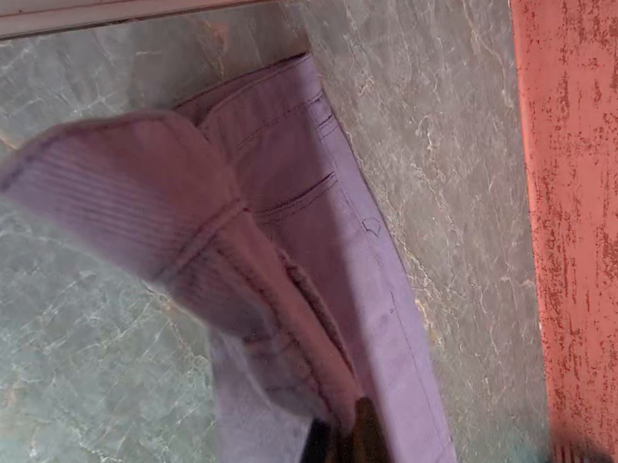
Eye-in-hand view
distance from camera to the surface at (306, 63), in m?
Around 0.305 metres.
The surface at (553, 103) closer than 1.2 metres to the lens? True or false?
True.
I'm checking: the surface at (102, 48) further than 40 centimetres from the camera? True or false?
False.
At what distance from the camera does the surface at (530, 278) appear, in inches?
Around 23.4 inches.
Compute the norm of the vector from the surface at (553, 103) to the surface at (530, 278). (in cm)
Around 25.4 centimetres.
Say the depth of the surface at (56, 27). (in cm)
Around 23.6 centimetres.
